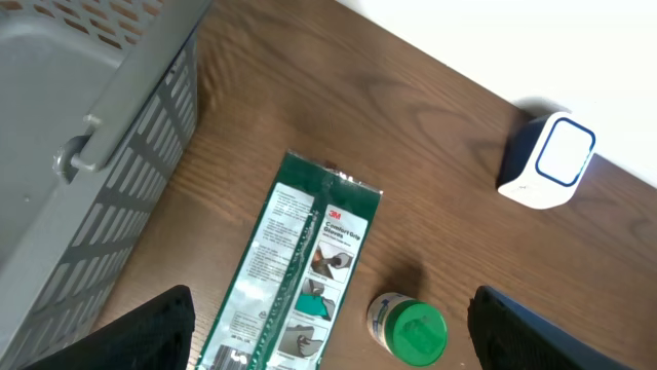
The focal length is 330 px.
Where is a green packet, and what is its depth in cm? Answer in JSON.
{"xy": [283, 299], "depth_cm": 39.5}
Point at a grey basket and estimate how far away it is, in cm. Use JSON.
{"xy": [67, 248], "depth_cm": 15.6}
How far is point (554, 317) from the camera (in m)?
0.50
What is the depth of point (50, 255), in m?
0.15
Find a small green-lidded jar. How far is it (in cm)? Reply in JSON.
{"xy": [407, 325], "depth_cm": 35.8}
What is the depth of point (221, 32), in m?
0.44
